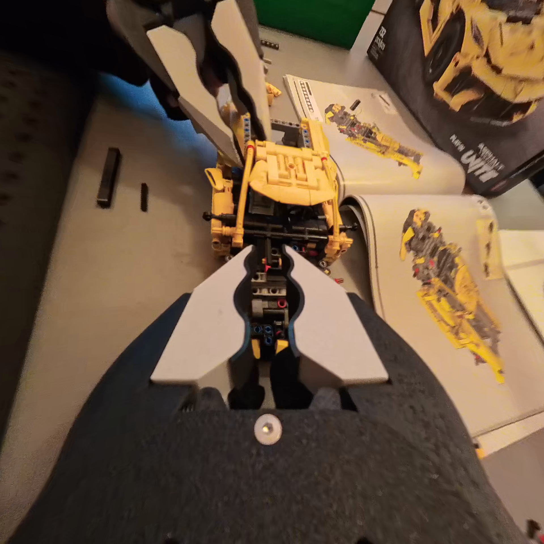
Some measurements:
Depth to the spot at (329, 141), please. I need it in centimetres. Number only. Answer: 31.1
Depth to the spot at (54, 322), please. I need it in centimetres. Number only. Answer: 16.0
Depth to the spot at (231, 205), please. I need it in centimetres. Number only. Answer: 19.0
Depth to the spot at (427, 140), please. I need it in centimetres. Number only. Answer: 38.6
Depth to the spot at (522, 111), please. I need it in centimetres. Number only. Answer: 28.8
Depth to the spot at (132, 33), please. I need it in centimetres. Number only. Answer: 15.2
